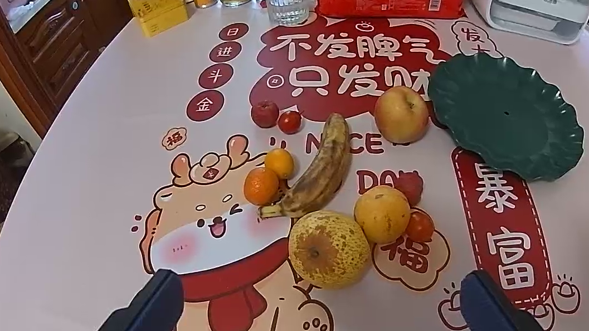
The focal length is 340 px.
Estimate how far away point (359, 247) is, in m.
0.28
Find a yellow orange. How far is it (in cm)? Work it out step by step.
Location: (382, 214)
Edge pixels: (369, 190), (398, 237)
Size in pixels = sqrt((398 - 369)^2 + (237 - 190)^2) = 55 px
Physical size ≈ 5.1 cm
Distance from the camera = focal length * physical size / size in pixels = 340 * 5.1 / 55 = 31.5 cm
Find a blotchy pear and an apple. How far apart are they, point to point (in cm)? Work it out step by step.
Blotchy pear: at (329, 249), depth ≈ 27.5 cm
Apple: at (402, 115), depth ≈ 36.6 cm
Gap in the image plane ≈ 15.1 cm
Depth gap = 36.6 - 27.5 = 9.1 cm
Total distance = sqrt(gap in the image plane^2 + depth gap^2) = sqrt(15.1^2 + 9.1^2) = 17.6 cm
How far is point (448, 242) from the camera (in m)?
0.33
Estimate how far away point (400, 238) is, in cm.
33.6
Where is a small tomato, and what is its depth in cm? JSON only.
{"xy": [419, 227], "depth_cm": 31.9}
